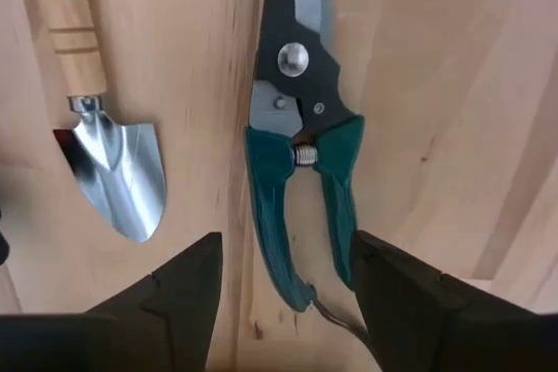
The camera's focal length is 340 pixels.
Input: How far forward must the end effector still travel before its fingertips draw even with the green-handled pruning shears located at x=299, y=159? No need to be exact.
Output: 4cm or so.
